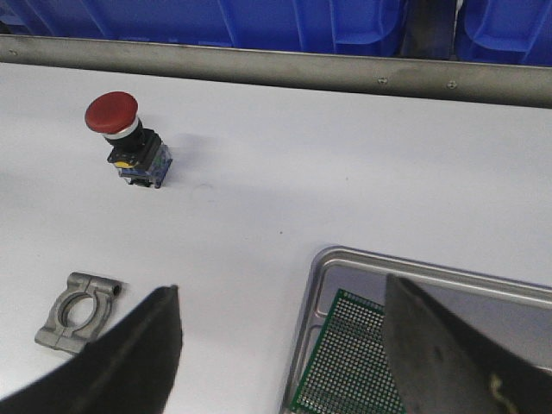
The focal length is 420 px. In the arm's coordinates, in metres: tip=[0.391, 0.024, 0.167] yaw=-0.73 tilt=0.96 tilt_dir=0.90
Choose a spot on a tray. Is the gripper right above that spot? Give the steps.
Tray: at (414, 268)
Where the gripper would land: (308, 406)
Offset right in the image: about 0.074 m
Offset up in the image: about 0.078 m
Image right, in the arm's axes = (cos(yaw), sin(yaw)) = (cos(-0.73), sin(-0.73)) = (0.745, -0.667)
Image up, in the arm's axes = (-sin(yaw), cos(yaw)) = (0.667, 0.745)
Move = offset right * image right + offset up * image up = 0.074 * (0.745, -0.667) + 0.078 * (0.667, 0.745) = (0.107, 0.009) m
Goal = tip + move = (0.391, 0.024) + (0.107, 0.009) = (0.498, 0.033) m
Length of the move = sqrt(0.107^2 + 0.009^2) = 0.107 m
Lined up (within 0.02 m)? 0.107 >= 0.02, so no
